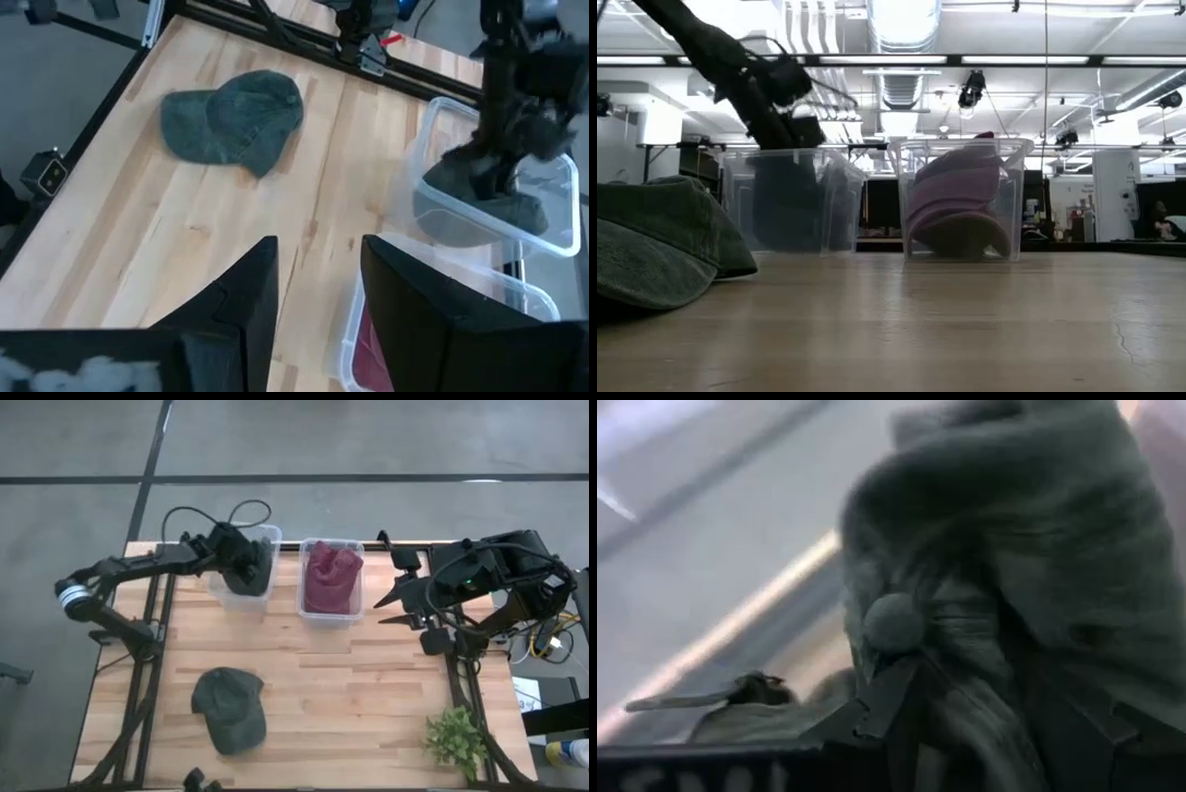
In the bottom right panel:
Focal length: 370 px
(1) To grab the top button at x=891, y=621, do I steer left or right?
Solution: Left.
